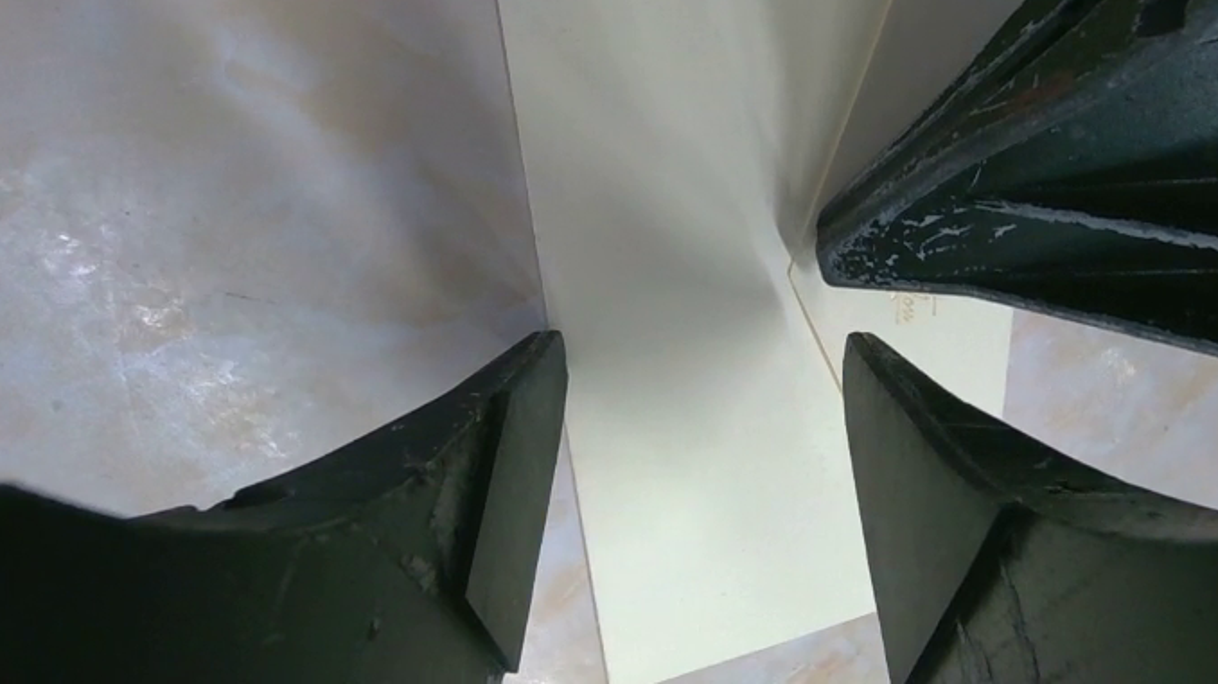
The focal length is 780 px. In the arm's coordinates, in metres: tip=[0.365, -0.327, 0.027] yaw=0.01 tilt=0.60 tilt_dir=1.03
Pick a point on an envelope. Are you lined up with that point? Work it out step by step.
Envelope: pixel (678, 182)
Spot straight below the gripper: (678, 329)
Offset right in the picture ≈ -0.001 m
Offset up in the picture ≈ 0.031 m
Picture right, in the arm's axes = (cos(yaw), sin(yaw)) = (cos(0.01), sin(0.01)) = (1.000, 0.010)
Picture up, in the arm's axes = (-sin(yaw), cos(yaw)) = (-0.010, 1.000)
Move = offset right * picture right + offset up * picture up = -0.001 * (1.000, 0.010) + 0.031 * (-0.010, 1.000) = (-0.001, 0.031) m
New position = tip + move = (0.365, -0.327) + (-0.001, 0.031) = (0.364, -0.296) m
Distance to move = sqrt((-0.001)^2 + 0.031^2) = 0.031 m
Lined up (within 0.02 m)? 0.031 >= 0.02, so no
